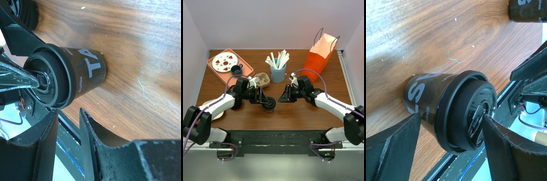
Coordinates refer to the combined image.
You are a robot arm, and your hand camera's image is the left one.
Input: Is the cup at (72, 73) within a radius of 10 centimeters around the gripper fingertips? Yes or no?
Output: yes
